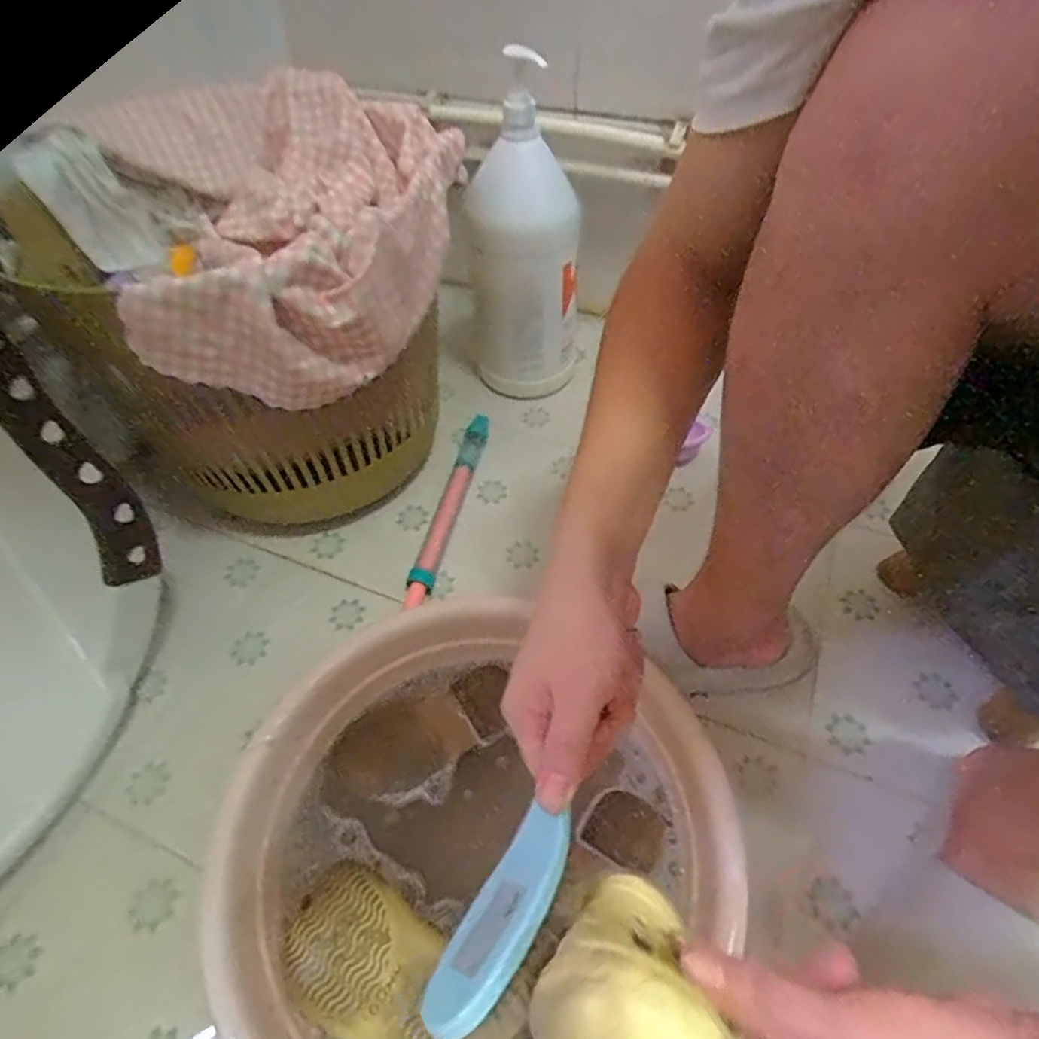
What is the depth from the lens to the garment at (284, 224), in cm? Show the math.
Edge pixels: (80, 129), (460, 132)
Actual size across the line of sight ~ 37.8 cm
Size in the image = sqrt((460 - 80)**2 + (132 - 129)**2) = 380 px
Focal length ~ 610 px
Depth = focal length * actual size / size in the image = 610 * 37.8 / 380 = 60.7 cm
